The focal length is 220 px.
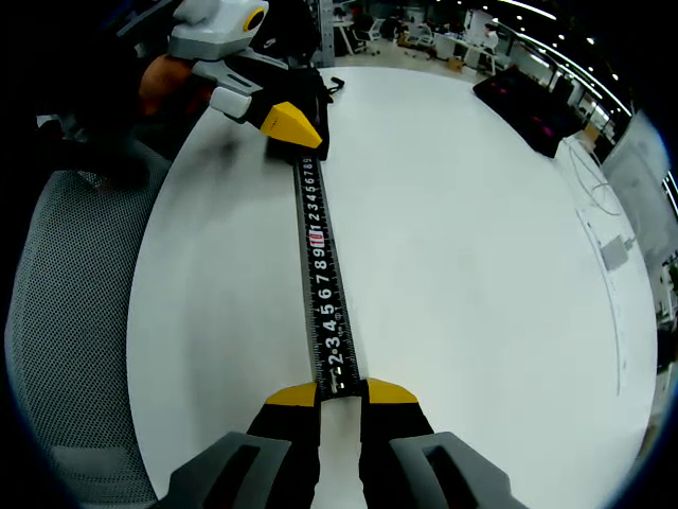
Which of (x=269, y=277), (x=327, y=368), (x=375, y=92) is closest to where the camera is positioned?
(x=327, y=368)

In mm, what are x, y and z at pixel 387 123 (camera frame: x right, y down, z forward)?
(52, -169, 216)

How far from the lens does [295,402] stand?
0.080 m

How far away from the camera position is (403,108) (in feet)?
0.763

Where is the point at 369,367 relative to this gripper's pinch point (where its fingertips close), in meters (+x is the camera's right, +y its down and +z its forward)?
(0.012, -0.003, 0.001)

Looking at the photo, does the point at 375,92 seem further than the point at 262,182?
Yes

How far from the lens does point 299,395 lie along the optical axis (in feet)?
0.283

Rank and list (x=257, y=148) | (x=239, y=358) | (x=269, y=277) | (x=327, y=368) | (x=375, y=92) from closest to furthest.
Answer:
(x=327, y=368)
(x=239, y=358)
(x=269, y=277)
(x=257, y=148)
(x=375, y=92)

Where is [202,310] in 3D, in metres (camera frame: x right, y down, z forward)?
(-0.103, 0.030, 0.142)

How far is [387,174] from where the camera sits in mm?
183

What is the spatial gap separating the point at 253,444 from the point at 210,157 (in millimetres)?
297

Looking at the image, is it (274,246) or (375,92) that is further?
(375,92)

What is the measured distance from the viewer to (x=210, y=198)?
0.624 feet

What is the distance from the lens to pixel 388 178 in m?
0.181

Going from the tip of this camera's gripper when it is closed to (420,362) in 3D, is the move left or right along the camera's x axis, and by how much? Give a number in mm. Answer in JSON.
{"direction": "right", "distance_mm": 45}

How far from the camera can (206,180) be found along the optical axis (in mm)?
204

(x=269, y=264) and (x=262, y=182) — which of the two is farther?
(x=262, y=182)

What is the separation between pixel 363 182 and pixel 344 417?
0.175m

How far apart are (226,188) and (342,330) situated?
7.08 inches

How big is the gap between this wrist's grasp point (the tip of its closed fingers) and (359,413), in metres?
0.027

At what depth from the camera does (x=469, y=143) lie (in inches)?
8.20

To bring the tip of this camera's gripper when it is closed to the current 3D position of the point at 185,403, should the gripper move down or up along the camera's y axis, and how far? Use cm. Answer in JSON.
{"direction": "down", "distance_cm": 3.6}

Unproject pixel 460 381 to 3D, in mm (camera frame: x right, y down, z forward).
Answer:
(78, 73, 120)

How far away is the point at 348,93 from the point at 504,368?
0.366 meters

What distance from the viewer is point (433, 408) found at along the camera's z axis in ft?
0.375

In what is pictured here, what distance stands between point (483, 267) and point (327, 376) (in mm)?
137

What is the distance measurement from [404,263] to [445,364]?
0.074m
